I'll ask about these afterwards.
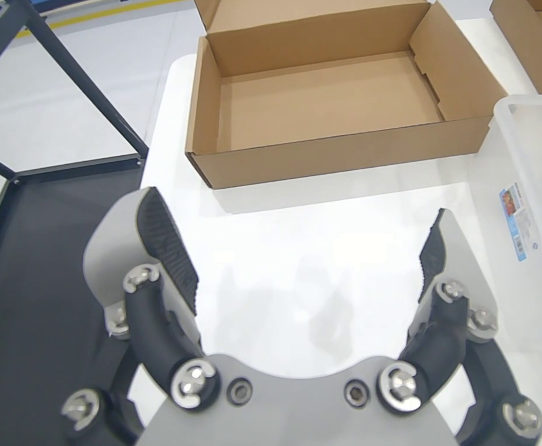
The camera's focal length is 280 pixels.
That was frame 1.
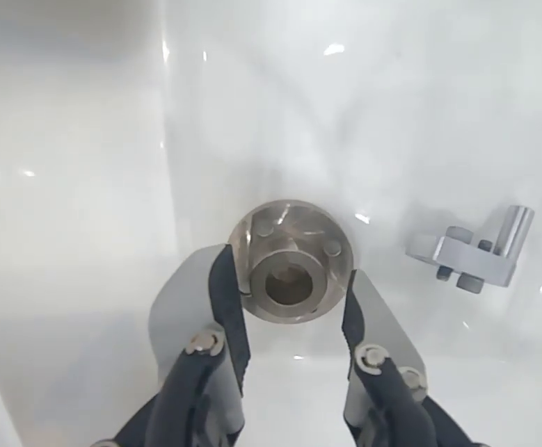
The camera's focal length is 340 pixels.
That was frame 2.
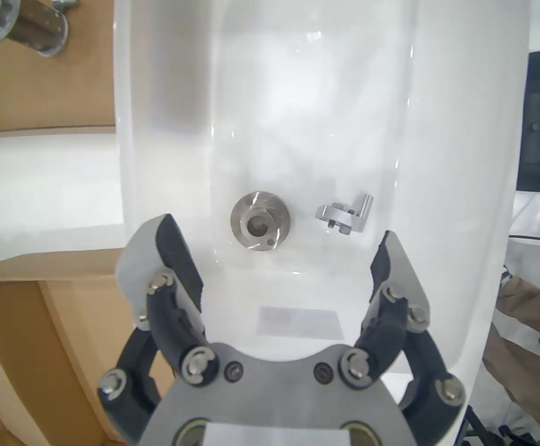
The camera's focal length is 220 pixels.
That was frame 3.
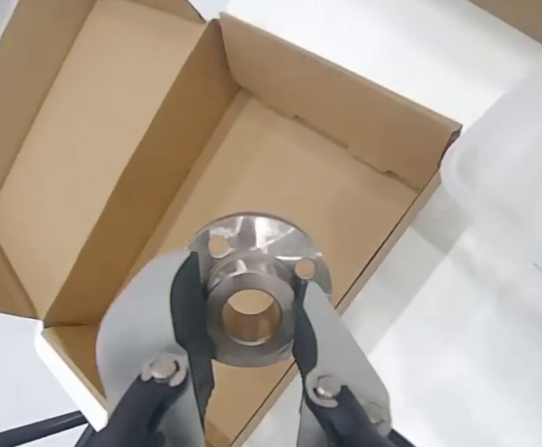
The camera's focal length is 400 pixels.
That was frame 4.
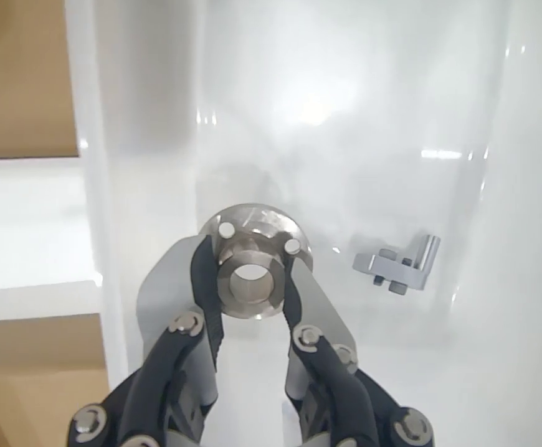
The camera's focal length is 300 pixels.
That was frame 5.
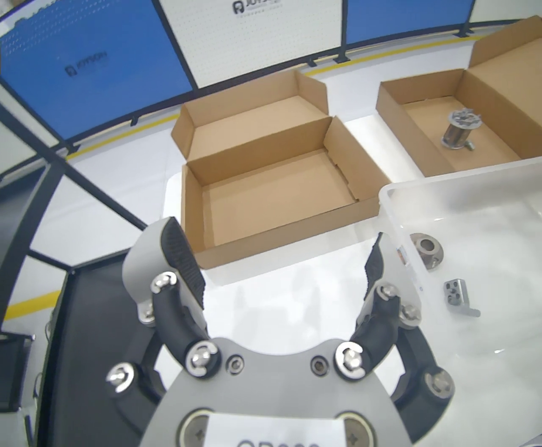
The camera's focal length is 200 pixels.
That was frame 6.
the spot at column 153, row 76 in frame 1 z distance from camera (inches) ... 48.9
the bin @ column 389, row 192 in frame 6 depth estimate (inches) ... 9.9
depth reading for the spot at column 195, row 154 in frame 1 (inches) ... 10.5
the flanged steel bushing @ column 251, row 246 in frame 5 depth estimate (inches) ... 5.1
